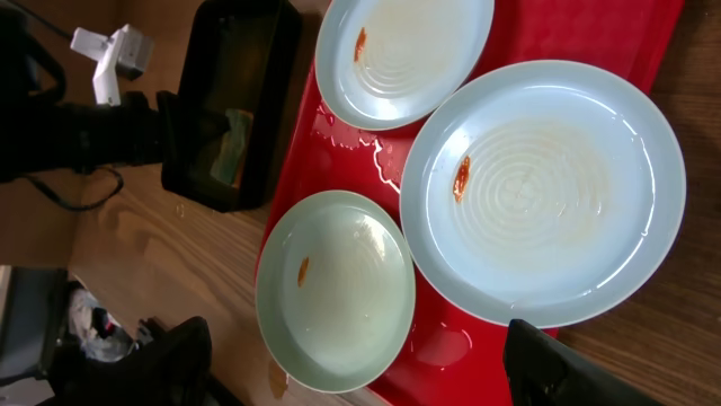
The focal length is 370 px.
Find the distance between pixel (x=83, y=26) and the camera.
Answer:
The estimated depth of pixel (x=83, y=26) from the camera is 72.0 centimeters.
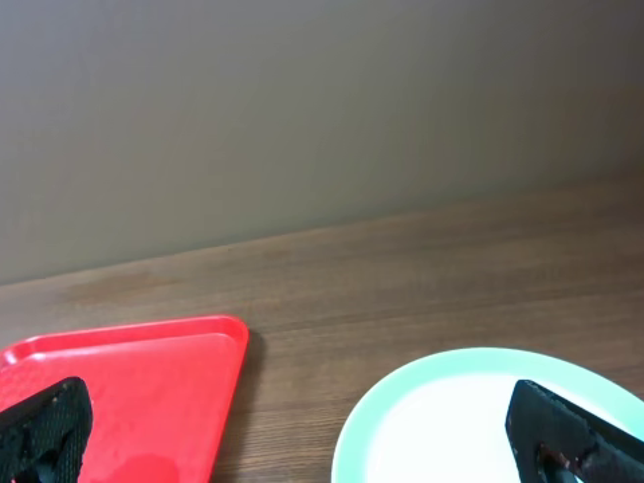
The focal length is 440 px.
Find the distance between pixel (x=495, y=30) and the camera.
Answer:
The estimated depth of pixel (x=495, y=30) from the camera is 54.7 centimeters.
